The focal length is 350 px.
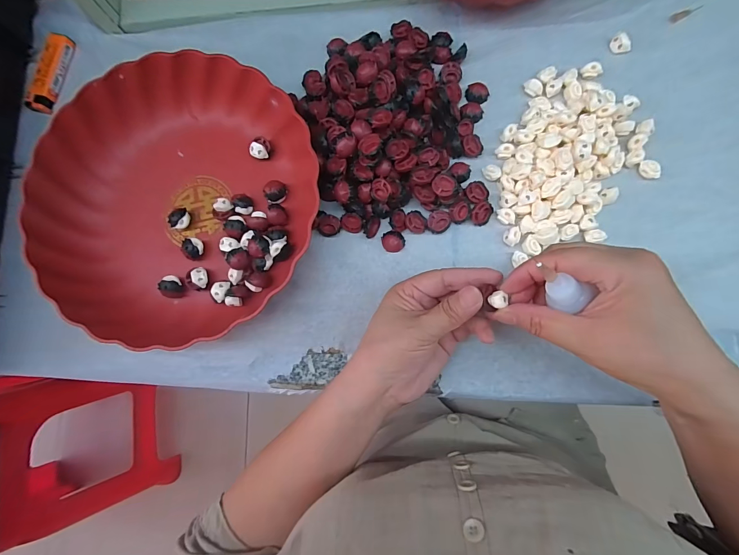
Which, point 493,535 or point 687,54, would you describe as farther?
point 687,54

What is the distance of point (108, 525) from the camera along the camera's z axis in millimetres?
1220

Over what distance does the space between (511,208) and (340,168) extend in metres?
0.147

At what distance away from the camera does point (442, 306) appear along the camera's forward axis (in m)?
0.245

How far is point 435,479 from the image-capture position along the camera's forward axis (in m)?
0.243

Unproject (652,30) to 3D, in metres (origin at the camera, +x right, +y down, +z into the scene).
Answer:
(0.253, -0.221, 0.322)

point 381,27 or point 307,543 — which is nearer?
point 307,543

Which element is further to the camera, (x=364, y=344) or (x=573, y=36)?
(x=573, y=36)

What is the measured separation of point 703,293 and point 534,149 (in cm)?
17.7

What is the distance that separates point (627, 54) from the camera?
320mm

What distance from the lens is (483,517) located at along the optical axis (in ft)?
0.677

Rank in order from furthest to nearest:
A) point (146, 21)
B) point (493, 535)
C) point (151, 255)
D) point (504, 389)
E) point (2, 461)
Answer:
point (2, 461) > point (146, 21) > point (151, 255) > point (504, 389) > point (493, 535)

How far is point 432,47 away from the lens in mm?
319

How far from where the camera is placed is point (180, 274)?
30.6cm

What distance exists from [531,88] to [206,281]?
0.334 m

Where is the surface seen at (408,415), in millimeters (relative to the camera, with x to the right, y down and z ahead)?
(46, 164, 415)

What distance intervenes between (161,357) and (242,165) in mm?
191

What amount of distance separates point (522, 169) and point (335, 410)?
0.804ft

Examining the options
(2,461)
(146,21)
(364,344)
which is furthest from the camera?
(2,461)

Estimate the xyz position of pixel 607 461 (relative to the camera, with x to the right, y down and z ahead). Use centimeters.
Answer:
(28.1, 21.8, 41.8)

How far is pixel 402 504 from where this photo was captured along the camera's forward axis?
222 mm

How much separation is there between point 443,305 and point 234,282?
17.8 cm

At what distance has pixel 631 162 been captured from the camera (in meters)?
0.301
